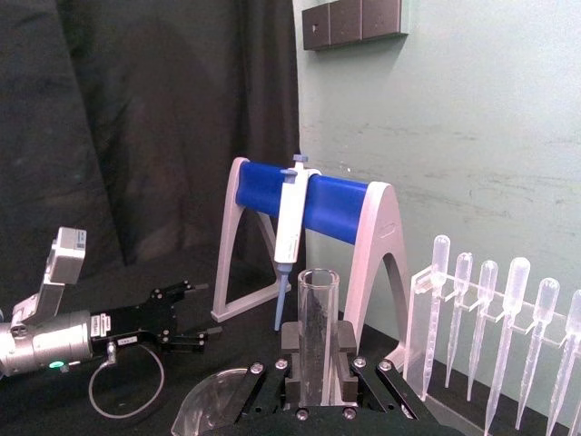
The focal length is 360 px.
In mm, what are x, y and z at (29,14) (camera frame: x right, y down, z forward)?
(-445, -348, 606)

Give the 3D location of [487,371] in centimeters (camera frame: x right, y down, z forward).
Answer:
(42.6, 33.0, 76.2)

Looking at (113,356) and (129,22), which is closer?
(113,356)

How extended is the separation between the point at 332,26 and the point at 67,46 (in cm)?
53.4

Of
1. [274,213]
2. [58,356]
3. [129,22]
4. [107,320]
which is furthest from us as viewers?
[129,22]

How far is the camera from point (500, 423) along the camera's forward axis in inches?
16.30

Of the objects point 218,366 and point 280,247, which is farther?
point 218,366

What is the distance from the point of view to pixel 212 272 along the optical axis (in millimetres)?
800

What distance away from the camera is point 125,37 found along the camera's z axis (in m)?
0.720

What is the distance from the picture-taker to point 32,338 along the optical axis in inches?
14.87

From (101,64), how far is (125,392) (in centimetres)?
60.8

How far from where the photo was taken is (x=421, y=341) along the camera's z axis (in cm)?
38.7

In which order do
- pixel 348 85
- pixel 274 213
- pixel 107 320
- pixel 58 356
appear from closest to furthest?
pixel 58 356 → pixel 107 320 → pixel 274 213 → pixel 348 85

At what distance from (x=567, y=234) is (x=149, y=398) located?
703 millimetres

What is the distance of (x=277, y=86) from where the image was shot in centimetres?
89.9

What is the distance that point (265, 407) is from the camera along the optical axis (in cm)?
11.9

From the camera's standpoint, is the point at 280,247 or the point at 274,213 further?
the point at 274,213

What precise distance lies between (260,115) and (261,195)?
44.6cm

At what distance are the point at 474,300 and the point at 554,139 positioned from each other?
16.32 inches

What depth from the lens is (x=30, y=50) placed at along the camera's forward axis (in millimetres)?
620

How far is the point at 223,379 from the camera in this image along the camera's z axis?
1.110ft

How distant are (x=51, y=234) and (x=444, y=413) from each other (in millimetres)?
761

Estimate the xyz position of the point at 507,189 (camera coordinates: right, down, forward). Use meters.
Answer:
(0.399, -0.054, 0.650)
